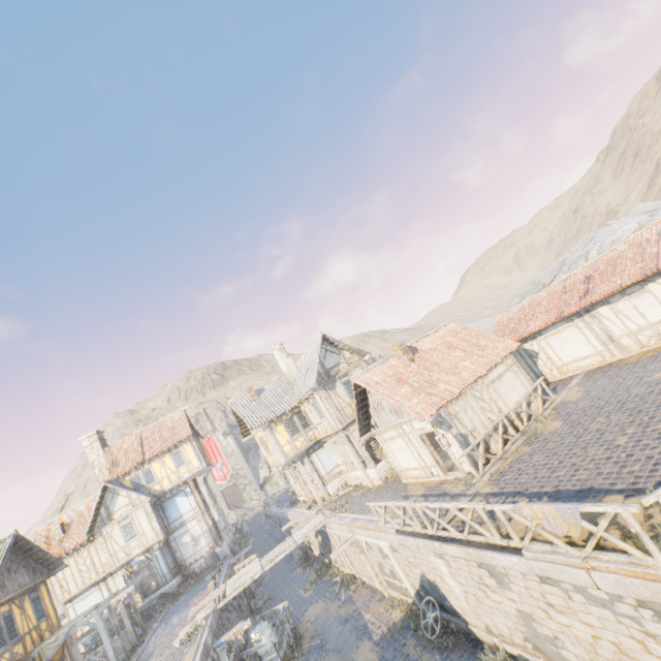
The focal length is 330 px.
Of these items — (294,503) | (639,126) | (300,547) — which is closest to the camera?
(300,547)

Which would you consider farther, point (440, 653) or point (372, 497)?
point (372, 497)

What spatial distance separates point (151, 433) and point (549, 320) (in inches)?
1249

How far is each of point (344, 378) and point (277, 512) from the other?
57.7 ft

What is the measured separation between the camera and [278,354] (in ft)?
90.1

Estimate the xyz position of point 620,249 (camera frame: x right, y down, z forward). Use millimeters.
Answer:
(14148, -3959, 16141)

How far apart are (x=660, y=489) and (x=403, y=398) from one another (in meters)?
9.15

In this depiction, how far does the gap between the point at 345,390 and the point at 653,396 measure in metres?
14.7

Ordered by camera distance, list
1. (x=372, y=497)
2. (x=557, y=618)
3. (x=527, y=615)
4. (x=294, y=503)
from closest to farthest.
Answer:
(x=557, y=618) → (x=527, y=615) → (x=372, y=497) → (x=294, y=503)

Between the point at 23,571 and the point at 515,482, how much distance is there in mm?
25733

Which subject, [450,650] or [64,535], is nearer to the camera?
[450,650]

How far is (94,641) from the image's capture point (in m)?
24.3

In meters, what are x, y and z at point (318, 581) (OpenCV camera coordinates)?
(-0.75, 15.96, 20.97)

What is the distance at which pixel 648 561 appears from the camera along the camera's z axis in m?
5.59

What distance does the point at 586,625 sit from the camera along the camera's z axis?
7.00 metres

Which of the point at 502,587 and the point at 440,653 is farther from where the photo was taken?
the point at 440,653

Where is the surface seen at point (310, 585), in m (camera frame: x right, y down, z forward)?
(-1.29, 16.37, 21.25)

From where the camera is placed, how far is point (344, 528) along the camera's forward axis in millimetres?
17000

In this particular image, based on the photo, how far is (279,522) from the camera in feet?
107

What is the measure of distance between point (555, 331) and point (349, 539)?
14984mm

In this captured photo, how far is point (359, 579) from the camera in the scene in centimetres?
1778

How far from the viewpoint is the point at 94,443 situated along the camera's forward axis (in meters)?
28.8

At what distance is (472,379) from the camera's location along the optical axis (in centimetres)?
1482
